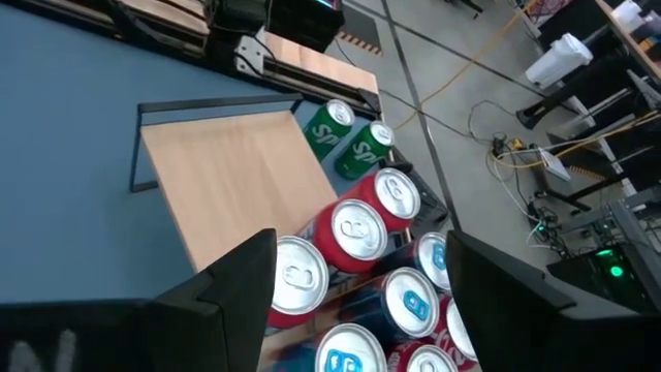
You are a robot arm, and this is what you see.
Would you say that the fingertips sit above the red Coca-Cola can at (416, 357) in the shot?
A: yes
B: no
A
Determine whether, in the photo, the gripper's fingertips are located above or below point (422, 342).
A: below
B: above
B
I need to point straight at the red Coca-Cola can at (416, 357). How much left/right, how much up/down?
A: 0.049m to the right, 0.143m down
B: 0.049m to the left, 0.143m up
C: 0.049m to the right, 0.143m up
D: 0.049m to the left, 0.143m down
A
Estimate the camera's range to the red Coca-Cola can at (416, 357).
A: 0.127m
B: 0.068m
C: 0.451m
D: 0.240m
D
